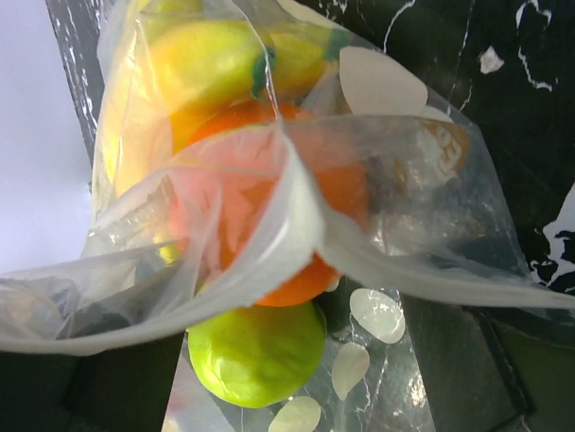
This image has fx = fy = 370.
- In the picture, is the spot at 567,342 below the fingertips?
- Yes.
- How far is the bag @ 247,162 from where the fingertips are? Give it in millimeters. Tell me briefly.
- About 61 millimeters from the bag.
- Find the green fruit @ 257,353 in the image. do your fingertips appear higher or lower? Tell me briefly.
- In the image, the fingertips appear higher than the green fruit @ 257,353.
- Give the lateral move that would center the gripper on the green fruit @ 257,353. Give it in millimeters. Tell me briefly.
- 17 millimeters left or so.
